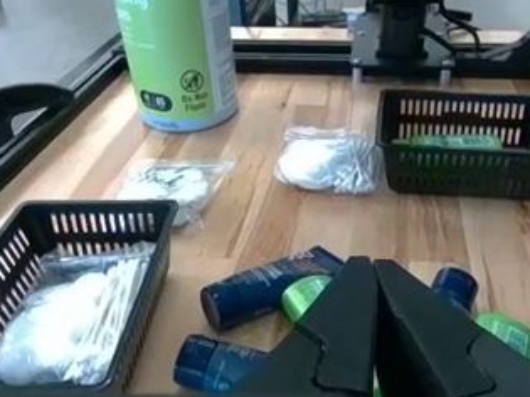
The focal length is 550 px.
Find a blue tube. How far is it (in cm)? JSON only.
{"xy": [243, 296], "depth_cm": 35.0}
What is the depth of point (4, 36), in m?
3.689
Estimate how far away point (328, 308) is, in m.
0.080
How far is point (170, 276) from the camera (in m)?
0.399
